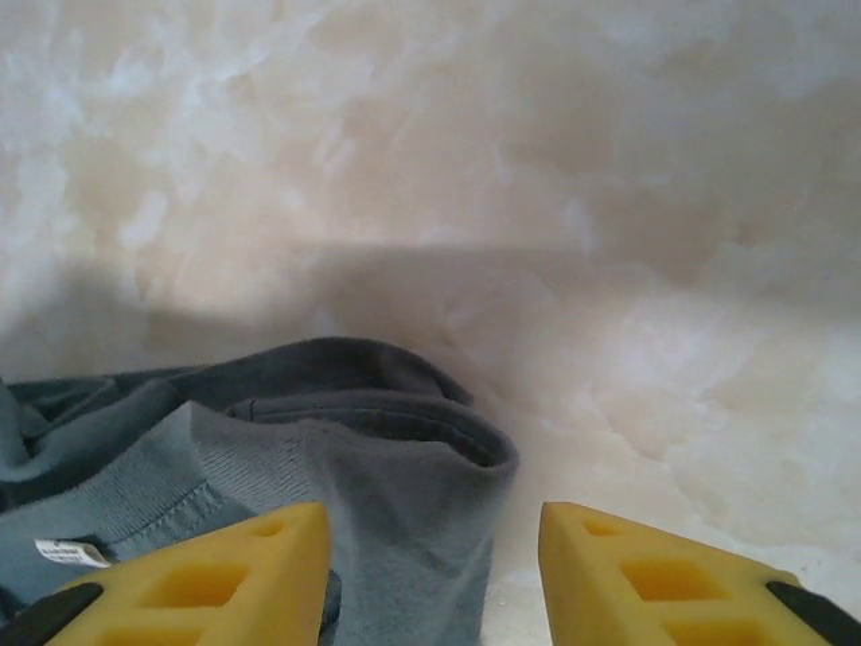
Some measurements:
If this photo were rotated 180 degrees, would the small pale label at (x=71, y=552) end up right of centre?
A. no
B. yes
B
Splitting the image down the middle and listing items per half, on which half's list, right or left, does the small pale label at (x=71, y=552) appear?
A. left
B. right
A
